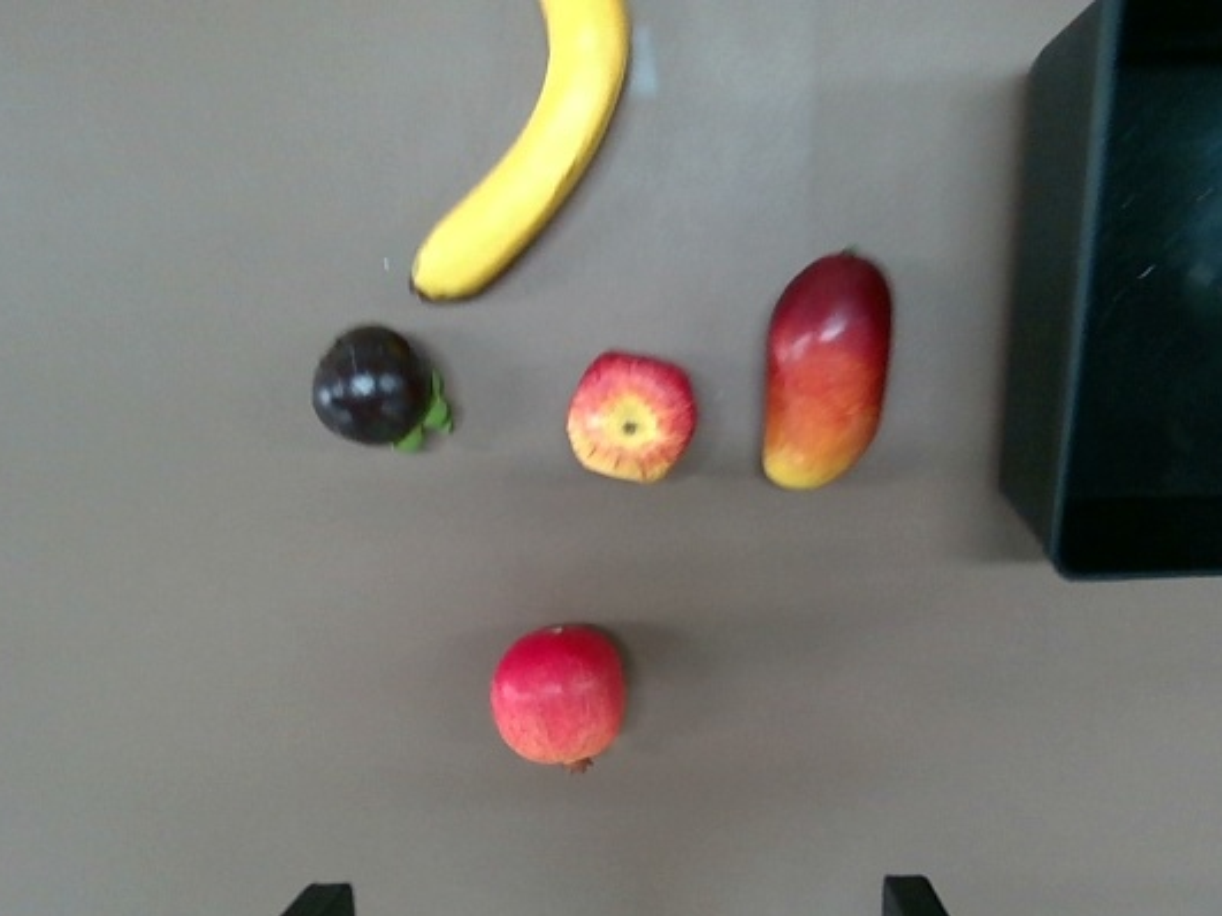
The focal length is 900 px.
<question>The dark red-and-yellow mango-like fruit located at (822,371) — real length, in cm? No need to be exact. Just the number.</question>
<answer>11</answer>
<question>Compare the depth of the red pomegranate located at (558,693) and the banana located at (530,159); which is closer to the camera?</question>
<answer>banana</answer>
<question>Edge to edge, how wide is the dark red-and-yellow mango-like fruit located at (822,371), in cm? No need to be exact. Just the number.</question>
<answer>6</answer>
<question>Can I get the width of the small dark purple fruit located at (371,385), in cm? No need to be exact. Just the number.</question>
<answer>6</answer>
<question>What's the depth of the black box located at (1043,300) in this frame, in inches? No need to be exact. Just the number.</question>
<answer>17</answer>
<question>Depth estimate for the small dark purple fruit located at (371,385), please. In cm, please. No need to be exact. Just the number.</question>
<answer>44</answer>
